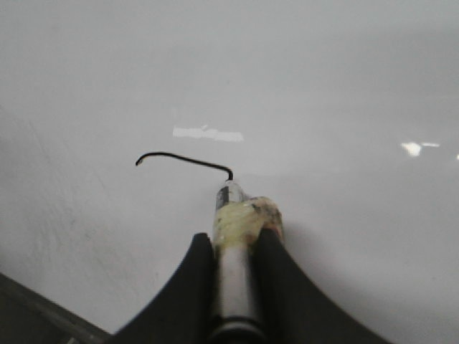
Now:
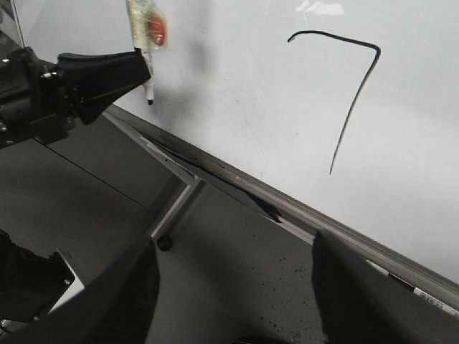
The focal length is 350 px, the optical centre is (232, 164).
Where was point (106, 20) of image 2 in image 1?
out of view
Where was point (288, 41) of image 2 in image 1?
[136, 164]
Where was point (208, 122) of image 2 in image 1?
[54, 262]
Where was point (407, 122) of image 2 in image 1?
hidden
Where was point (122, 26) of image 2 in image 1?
out of view
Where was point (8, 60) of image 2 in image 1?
moved
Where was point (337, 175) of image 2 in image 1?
hidden
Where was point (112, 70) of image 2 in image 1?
moved
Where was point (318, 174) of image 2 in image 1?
hidden
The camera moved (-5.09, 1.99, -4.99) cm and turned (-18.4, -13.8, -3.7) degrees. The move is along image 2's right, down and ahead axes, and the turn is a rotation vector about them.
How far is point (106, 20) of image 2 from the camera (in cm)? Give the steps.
Same point in image 1: out of view, so can't triangulate
Depth by eye ≈ 48.8 cm
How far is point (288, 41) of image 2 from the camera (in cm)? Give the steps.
Same point in image 1: (136, 164)
Lens distortion: small
Without the rotation = (136, 164) rotated by (18.4, 13.8, 3.7) degrees = (224, 46)
Parallax in x = 224 - 288 = -64 px
Pixels from centre = 224 - 232 = -8 px
Depth = (focal length * move right - pixels from centre * move ahead) / parallax = (350 * (-5.09) - (-8) * (-4.99)) / (-64) = (-1781.5 - 39.92) / (-64) = -1821.42 / (-64) = 28.5 cm
